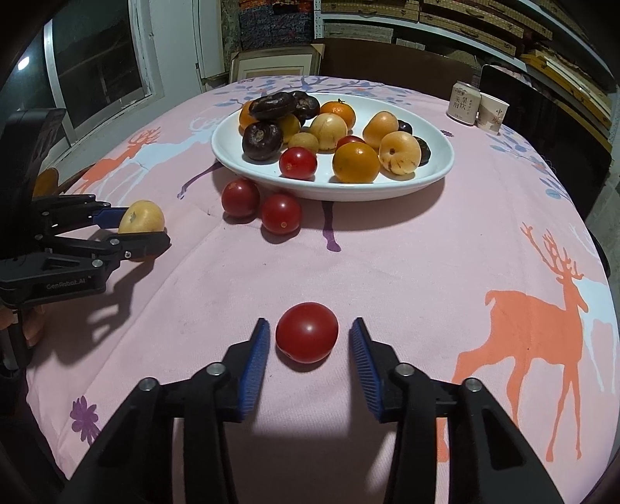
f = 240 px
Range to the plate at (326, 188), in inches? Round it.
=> 6 inches.
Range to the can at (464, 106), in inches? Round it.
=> 13 inches.
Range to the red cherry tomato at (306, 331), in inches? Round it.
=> 4 inches.
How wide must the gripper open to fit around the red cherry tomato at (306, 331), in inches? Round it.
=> 1 inch.
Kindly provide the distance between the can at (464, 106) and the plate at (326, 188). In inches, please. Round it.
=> 17 inches.
